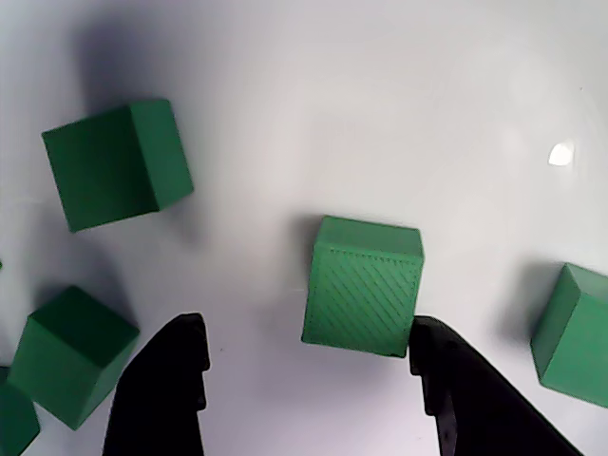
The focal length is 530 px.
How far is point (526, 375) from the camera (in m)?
0.110
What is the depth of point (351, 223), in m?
0.102
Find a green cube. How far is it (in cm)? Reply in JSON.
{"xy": [366, 270], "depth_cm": 9.1}
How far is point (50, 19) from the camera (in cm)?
9.9
